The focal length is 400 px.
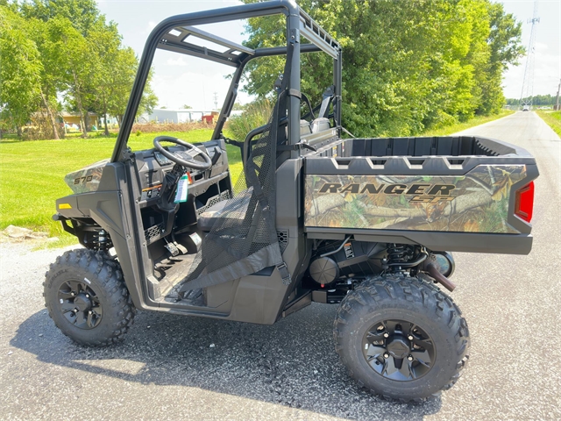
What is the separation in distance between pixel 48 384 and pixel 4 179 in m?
10.7

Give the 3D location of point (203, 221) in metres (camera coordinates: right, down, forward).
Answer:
(-0.58, 0.08, 3.03)

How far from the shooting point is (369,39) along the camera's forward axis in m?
13.5

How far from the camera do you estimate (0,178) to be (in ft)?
37.3

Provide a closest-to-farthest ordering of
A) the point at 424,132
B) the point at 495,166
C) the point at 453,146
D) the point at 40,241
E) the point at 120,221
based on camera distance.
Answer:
the point at 495,166
the point at 120,221
the point at 453,146
the point at 40,241
the point at 424,132

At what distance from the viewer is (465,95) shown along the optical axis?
28047 mm

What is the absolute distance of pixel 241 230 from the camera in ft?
8.59

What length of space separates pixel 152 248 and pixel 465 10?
1934 centimetres

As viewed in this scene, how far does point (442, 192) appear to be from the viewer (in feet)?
7.27

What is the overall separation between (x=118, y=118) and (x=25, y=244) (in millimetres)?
40334

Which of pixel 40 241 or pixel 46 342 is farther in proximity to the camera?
pixel 40 241

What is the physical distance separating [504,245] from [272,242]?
4.32 feet

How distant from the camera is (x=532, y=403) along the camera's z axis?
2.41 meters

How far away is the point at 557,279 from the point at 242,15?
4166 millimetres

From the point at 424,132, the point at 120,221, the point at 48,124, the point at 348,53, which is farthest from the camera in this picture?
the point at 48,124

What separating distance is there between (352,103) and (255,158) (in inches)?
476

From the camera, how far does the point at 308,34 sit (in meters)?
2.63

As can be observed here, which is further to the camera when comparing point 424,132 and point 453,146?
point 424,132

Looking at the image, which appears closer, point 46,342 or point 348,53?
point 46,342

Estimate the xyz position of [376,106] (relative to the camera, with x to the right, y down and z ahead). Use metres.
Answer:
(3.43, -3.71, 14.36)

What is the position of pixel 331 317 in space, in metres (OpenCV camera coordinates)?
(0.45, 0.95, 3.56)

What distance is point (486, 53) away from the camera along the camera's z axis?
35500 millimetres

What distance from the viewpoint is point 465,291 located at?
4.04m
